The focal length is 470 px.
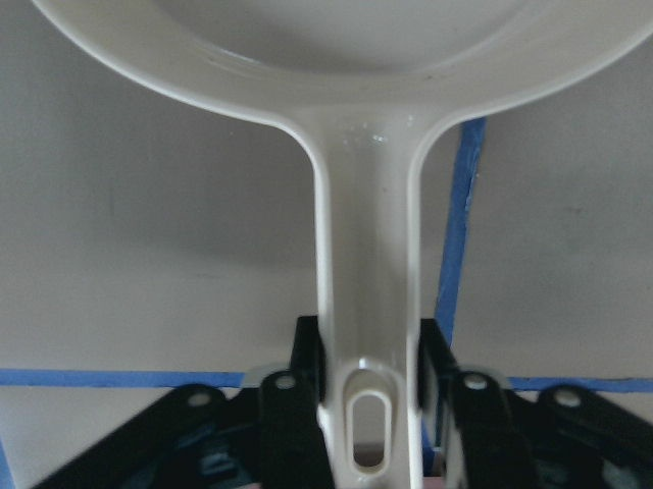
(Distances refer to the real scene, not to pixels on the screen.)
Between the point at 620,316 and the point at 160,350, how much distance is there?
217 mm

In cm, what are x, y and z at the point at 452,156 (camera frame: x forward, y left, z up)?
(19.7, -5.1, 3.6)

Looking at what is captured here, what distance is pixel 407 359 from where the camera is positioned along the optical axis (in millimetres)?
143

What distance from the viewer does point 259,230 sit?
204 mm

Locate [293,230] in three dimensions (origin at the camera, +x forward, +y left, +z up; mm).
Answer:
(204, 16, 5)

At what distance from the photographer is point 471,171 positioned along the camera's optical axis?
0.655ft

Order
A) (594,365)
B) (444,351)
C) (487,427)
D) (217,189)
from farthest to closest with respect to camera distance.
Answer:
(594,365) → (217,189) → (444,351) → (487,427)

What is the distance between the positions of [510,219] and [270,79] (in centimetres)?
11.7

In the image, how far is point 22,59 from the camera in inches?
6.86

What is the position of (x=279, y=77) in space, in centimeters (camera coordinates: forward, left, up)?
(17.0, 1.9, 6.0)

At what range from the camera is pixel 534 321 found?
221 millimetres

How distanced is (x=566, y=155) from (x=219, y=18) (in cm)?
14.9

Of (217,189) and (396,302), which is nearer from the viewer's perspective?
(396,302)

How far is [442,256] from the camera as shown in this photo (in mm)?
210

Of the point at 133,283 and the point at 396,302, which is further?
the point at 133,283

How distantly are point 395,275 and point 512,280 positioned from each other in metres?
0.096

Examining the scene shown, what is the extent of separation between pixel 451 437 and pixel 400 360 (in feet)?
0.146

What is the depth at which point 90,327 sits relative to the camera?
0.215 metres

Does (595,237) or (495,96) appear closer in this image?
(495,96)

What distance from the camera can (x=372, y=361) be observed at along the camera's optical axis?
5.79 inches

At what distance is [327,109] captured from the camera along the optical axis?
5.56 inches

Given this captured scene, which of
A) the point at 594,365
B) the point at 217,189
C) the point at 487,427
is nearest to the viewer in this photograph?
the point at 487,427

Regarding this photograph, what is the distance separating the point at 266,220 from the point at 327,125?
7.1 centimetres
